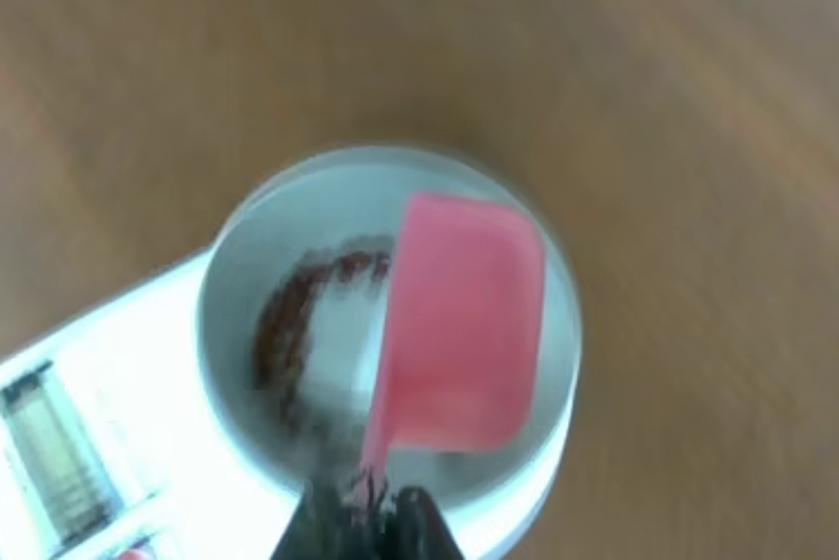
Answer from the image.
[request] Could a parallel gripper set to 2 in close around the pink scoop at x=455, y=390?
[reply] yes
